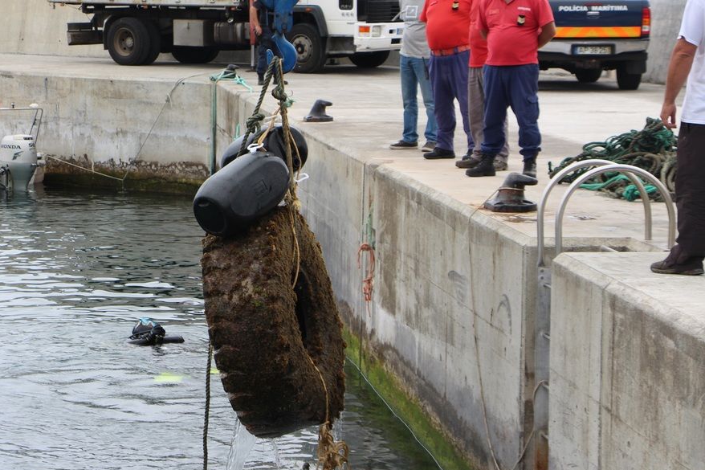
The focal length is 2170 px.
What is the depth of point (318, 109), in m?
22.818
